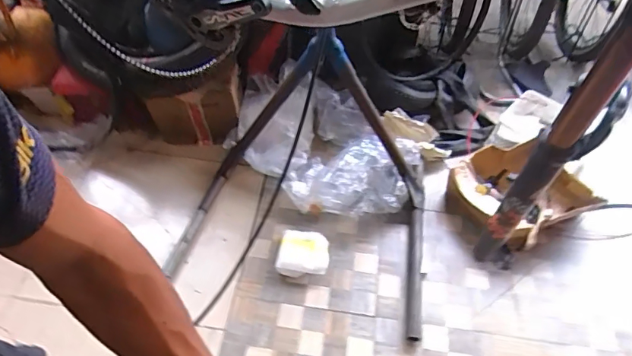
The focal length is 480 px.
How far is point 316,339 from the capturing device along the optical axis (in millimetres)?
1282

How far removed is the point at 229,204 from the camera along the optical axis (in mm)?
1552

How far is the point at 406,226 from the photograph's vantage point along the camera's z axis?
151.2 centimetres

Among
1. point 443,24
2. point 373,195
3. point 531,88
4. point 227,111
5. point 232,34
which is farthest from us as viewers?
point 443,24

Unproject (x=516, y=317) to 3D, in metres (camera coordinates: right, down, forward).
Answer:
(0.567, 0.394, 1.343)

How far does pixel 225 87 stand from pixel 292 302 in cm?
70.3

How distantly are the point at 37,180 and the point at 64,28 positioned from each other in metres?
1.495

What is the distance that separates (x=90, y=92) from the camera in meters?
1.556

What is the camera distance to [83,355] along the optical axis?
1241 mm

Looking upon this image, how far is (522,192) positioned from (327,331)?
0.718 m

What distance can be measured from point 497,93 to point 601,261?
786 mm

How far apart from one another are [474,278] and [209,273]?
77.7 cm

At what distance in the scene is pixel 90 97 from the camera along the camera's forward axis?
1557 mm

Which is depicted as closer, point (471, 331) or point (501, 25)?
point (471, 331)

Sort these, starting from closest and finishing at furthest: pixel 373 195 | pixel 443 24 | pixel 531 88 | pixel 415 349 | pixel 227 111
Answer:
pixel 415 349 < pixel 373 195 < pixel 227 111 < pixel 531 88 < pixel 443 24

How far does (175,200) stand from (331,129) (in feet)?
1.950

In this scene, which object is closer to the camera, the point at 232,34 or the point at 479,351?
the point at 232,34

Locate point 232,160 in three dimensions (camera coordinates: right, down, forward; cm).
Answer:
(-28.0, -5.7, 160.0)

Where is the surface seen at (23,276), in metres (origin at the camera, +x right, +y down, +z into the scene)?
(-0.788, 0.265, 1.283)

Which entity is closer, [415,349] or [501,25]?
[415,349]

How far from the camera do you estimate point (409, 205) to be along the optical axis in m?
1.576

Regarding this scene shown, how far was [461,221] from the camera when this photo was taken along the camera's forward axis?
4.974 feet

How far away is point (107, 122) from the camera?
60.72 inches
